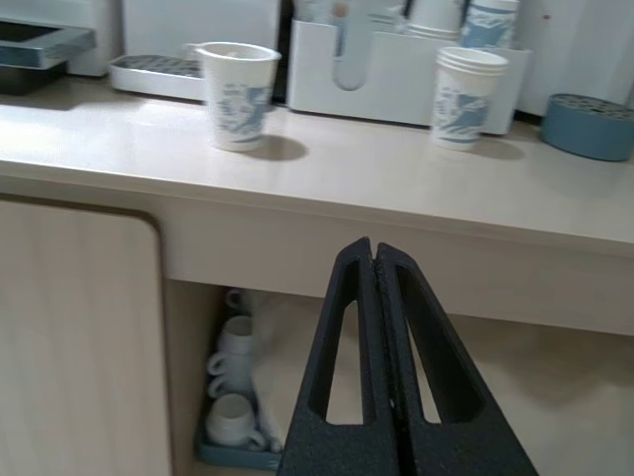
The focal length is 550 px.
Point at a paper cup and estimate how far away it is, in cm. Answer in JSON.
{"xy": [491, 9], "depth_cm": 62.8}
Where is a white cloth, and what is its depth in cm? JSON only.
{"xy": [610, 398], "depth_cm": 73.6}
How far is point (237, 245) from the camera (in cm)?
50.1
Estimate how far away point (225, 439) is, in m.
0.792
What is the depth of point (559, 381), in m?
0.748
